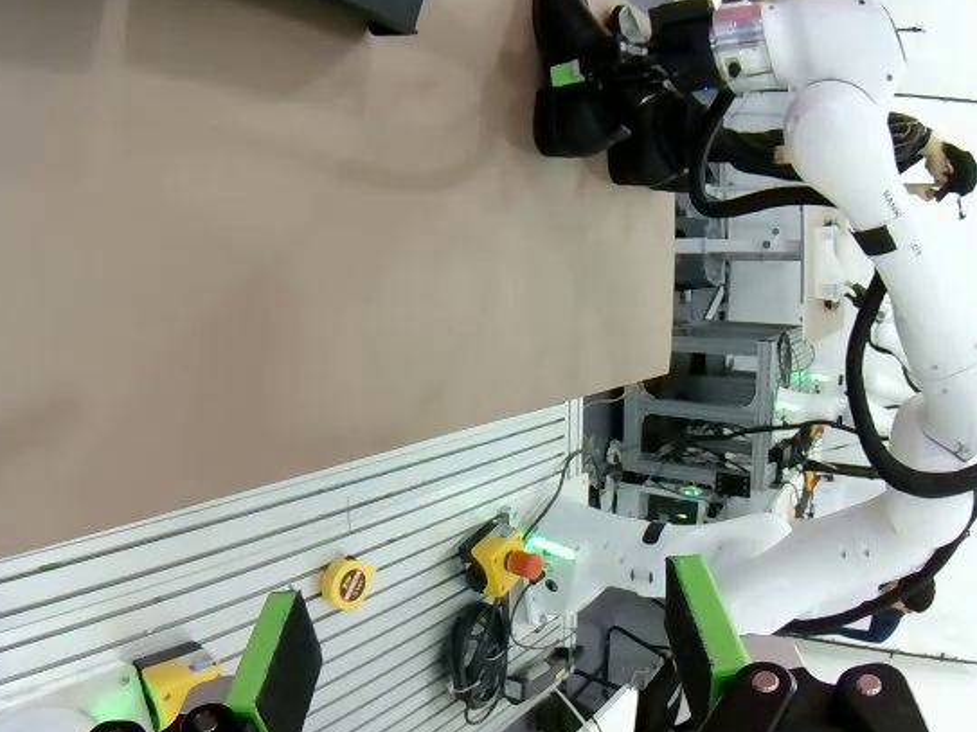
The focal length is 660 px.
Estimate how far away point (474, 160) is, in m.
0.628
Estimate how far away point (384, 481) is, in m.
0.782
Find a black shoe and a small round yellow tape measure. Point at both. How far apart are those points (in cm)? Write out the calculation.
Black shoe: at (574, 116), depth ≈ 66.9 cm
Small round yellow tape measure: at (346, 581), depth ≈ 72.5 cm
Offset across the image ≈ 58.1 cm
Depth offset = 72.5 - 66.9 = 5.6 cm
Distance = √(offset across the image² + depth offset²) = √(58.1² + 5.6²) = 58.4 cm
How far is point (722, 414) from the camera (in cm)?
267.9
